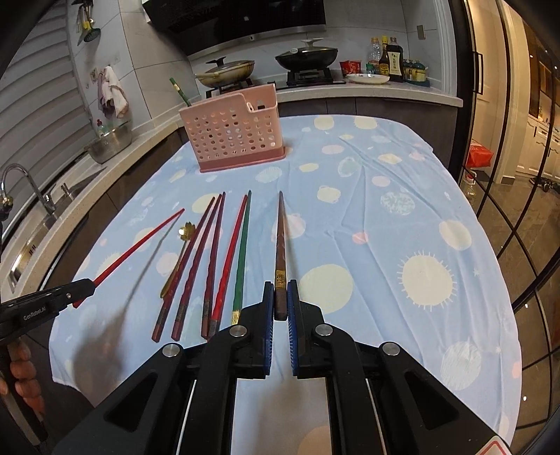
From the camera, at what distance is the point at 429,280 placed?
7.03 inches

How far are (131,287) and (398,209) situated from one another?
0.372m

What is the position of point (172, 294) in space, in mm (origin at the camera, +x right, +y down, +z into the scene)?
(-124, 67, 219)

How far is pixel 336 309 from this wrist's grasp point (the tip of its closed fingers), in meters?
0.077

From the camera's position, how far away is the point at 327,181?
0.321 m

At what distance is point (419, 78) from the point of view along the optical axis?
28.55 inches

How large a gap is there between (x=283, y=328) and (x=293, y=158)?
1.031ft

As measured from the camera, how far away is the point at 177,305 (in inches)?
8.26

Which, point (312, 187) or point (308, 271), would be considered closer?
point (308, 271)

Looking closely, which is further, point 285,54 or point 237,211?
point 285,54

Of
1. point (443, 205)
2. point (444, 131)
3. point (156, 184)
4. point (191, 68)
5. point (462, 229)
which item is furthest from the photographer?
point (191, 68)

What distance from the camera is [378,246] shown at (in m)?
0.221

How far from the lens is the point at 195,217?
31.5 centimetres

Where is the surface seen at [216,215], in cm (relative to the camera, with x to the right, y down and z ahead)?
(-9.6, -2.9, 30.9)

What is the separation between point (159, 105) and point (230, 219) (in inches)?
40.82

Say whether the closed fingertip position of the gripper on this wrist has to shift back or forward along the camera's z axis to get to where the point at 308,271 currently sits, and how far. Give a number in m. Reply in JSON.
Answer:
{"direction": "forward", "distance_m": 0.086}

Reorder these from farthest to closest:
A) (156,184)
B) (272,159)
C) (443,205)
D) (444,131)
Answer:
(444,131)
(156,184)
(272,159)
(443,205)

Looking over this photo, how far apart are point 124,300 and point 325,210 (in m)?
0.294

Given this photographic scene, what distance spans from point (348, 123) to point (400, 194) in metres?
0.306

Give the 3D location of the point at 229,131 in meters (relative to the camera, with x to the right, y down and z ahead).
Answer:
(-0.098, -0.193, 0.365)

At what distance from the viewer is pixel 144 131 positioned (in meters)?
0.853

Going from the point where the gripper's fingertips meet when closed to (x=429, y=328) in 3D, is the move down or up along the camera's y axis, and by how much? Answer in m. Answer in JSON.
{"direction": "down", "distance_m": 0.046}

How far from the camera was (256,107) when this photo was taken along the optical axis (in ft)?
1.241

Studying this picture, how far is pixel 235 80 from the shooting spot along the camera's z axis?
0.896 metres

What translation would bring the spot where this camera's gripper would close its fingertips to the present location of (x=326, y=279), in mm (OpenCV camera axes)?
(43, 7, 76)

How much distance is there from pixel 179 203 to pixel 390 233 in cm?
33.7

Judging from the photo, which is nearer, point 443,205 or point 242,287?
point 242,287
